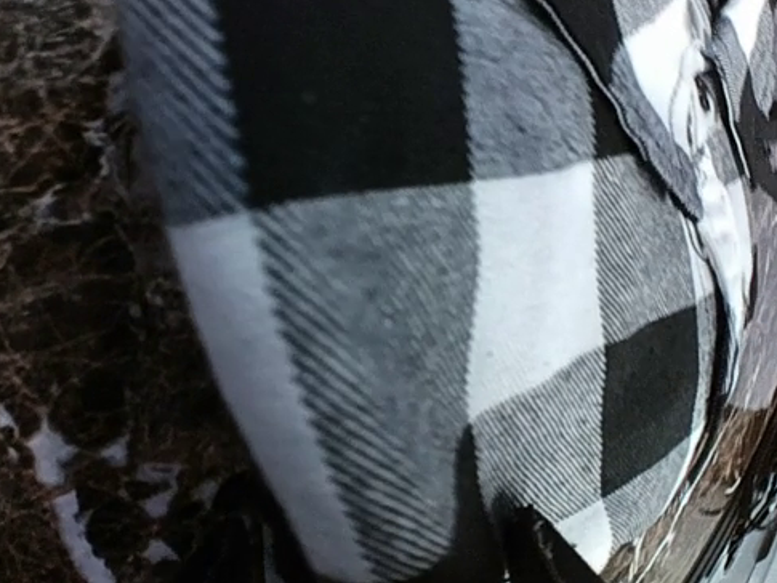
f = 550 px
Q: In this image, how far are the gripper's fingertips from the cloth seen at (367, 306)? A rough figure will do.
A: Straight-line range from the fingertips to the cloth seen at (367, 306): 5 cm.
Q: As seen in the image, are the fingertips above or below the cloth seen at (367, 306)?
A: In the image, the fingertips are below the cloth seen at (367, 306).
